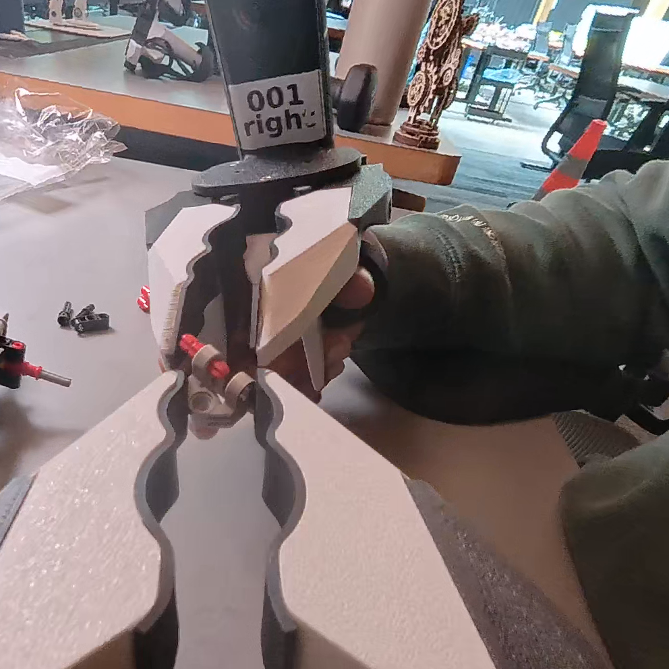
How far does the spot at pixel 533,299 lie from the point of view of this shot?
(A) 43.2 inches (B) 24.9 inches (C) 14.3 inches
(C)
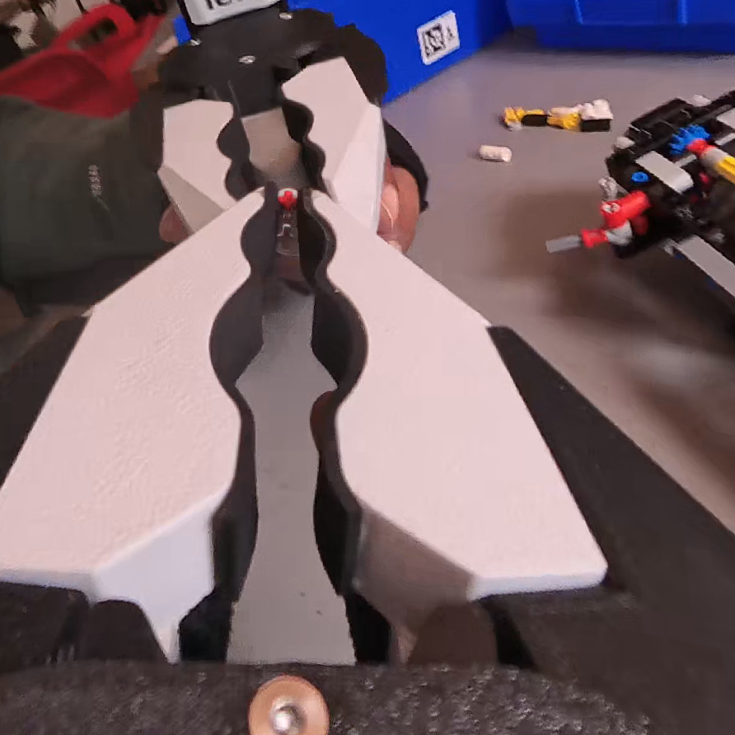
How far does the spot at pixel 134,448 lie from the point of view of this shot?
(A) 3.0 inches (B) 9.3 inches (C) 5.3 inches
(A)
